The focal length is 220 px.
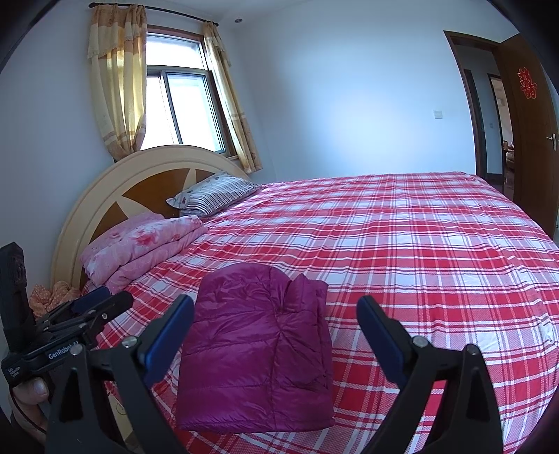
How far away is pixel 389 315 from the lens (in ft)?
1.07

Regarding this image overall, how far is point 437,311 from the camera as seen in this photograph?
0.29 m

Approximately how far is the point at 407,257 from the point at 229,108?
6.346 feet

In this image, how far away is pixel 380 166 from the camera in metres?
1.94

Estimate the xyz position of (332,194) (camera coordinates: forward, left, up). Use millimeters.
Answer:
(1065, -306, 227)

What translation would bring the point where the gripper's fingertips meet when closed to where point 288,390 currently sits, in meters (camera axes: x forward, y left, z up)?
(0.067, -0.016, -0.135)

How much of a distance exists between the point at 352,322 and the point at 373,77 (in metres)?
2.33

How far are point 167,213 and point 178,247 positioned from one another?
56.1 cm

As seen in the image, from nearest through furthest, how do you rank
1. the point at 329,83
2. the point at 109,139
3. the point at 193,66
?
the point at 109,139 → the point at 193,66 → the point at 329,83

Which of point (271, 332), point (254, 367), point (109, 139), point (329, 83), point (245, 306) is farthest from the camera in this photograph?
point (329, 83)

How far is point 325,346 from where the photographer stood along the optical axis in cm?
25.4

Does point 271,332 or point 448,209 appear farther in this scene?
point 448,209

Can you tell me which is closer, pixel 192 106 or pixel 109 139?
pixel 109 139

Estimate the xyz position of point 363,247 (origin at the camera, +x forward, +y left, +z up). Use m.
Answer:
(0.547, -0.246, -0.024)

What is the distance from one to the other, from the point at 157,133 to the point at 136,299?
1.35 meters

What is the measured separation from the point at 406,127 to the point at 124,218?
2486 millimetres

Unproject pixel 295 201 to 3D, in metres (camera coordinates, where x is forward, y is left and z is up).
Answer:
(1.100, -0.115, 0.191)

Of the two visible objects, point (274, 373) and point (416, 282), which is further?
point (416, 282)

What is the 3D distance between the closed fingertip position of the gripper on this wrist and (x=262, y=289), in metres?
0.25

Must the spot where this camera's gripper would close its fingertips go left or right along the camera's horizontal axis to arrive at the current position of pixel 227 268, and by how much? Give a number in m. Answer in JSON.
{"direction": "left", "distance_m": 0.091}

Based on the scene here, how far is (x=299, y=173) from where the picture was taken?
239.1cm

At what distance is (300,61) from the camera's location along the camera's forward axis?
5.787 feet

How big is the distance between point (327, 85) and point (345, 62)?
0.35 meters

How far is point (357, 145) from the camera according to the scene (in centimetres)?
196.5

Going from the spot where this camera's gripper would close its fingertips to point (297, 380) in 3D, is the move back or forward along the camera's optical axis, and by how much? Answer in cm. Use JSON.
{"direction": "forward", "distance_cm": 7.4}

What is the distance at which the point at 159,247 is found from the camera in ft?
2.55

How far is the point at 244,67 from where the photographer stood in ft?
6.66
